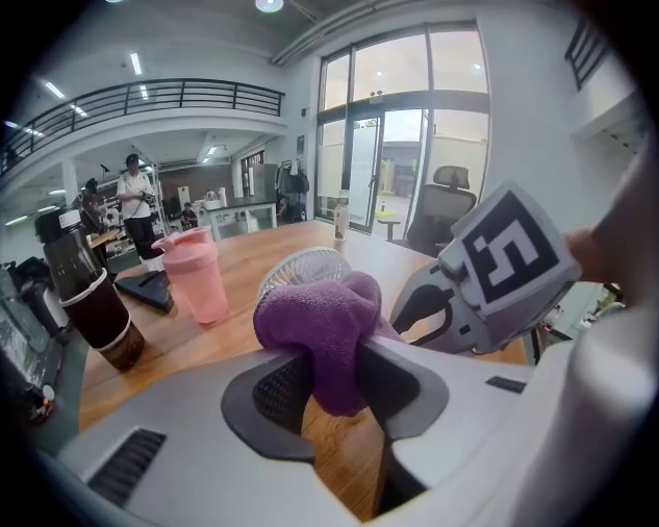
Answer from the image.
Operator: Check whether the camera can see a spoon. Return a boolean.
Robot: false
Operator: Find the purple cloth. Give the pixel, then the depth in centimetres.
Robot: (321, 332), 8.3 cm
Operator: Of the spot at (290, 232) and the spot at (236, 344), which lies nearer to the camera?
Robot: the spot at (236, 344)
